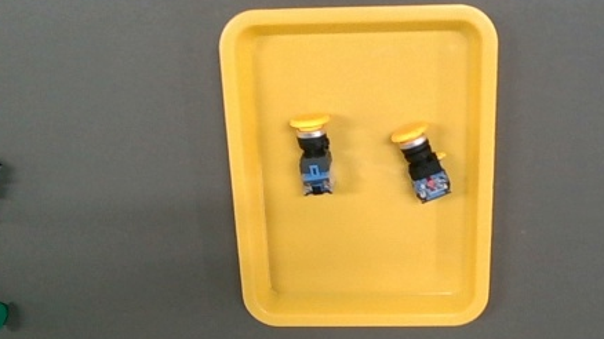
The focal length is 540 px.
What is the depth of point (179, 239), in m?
0.603
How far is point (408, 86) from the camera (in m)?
0.544
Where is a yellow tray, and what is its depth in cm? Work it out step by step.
Location: (363, 254)
Edge pixels: (358, 7), (358, 324)
Size in pixels = 324 − 7 = 317 px
Actual size ≈ 33.4 cm
Distance = focal length × actual size / size in pixels = 540 × 33.4 / 317 = 56.9 cm
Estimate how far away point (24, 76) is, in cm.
56.2
